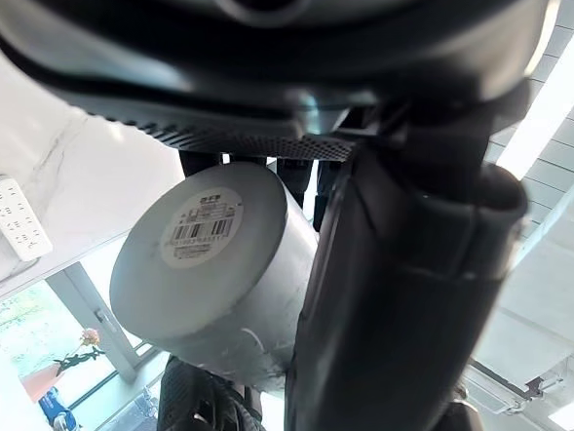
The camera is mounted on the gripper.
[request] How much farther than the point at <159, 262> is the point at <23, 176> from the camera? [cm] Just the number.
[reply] 52.1
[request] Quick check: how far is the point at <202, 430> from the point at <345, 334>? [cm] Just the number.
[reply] 6.9
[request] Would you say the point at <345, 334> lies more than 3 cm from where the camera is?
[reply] yes
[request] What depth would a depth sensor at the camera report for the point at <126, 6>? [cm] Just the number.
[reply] 4.2
